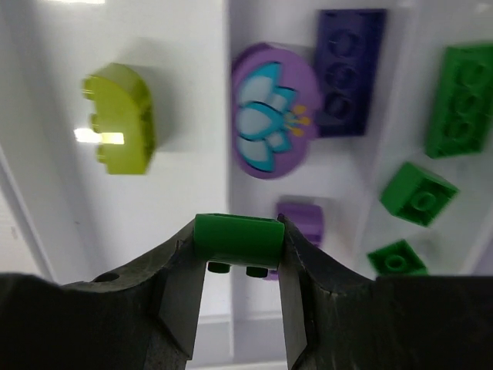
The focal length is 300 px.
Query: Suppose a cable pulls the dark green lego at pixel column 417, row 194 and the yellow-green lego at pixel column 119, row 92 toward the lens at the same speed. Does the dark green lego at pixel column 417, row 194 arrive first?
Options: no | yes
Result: no
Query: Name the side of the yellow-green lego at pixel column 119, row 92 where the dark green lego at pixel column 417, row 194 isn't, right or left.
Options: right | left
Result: left
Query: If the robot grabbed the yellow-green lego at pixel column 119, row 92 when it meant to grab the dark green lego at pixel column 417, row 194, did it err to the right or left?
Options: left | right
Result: left
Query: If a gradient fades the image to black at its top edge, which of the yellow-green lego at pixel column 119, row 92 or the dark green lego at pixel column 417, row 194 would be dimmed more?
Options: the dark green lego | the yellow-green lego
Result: the yellow-green lego
